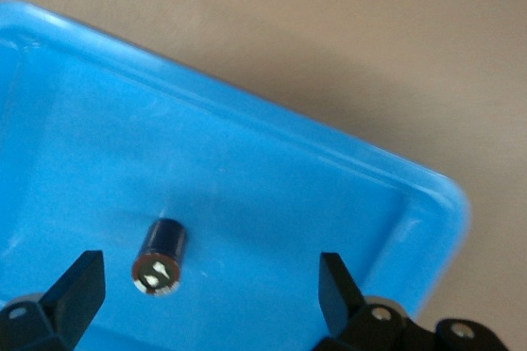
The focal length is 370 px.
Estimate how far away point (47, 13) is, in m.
0.21
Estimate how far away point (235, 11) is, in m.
0.24
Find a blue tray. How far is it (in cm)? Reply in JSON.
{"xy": [75, 137], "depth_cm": 25.3}
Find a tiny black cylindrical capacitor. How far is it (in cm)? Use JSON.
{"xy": [157, 267], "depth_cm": 22.5}
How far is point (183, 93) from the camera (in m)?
0.22
